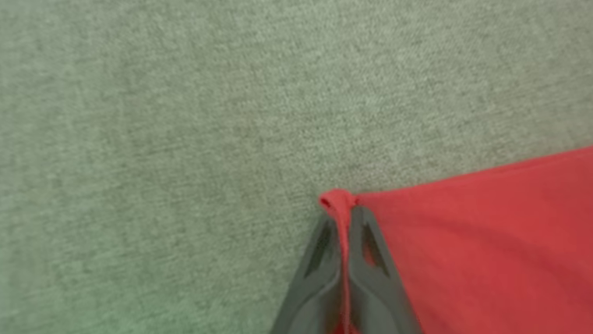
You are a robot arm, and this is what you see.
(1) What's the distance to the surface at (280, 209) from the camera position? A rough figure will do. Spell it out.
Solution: nine centimetres
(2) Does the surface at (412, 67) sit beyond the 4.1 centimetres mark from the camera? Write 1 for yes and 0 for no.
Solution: 1
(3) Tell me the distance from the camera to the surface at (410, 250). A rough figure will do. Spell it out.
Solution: nine centimetres
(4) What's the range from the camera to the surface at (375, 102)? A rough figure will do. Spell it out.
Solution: ten centimetres
